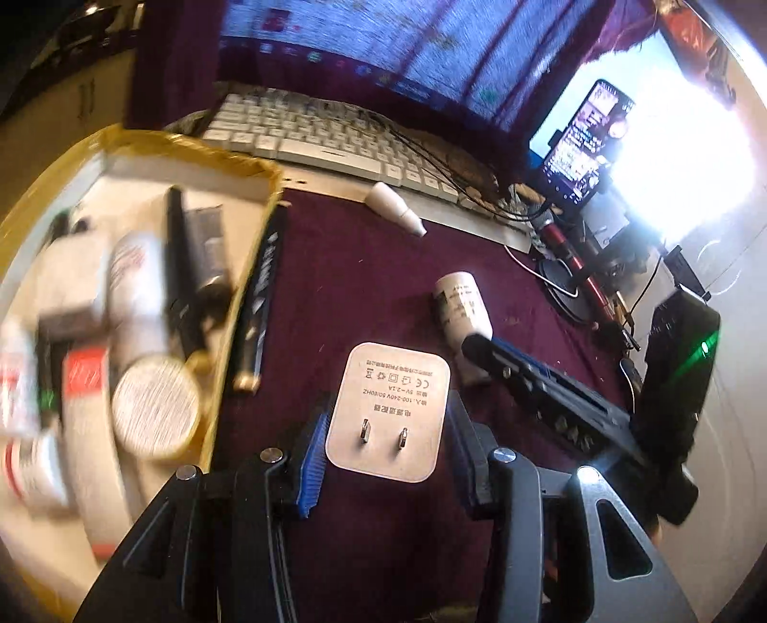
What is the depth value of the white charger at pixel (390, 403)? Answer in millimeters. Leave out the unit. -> 99
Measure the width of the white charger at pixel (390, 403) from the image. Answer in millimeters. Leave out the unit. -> 38
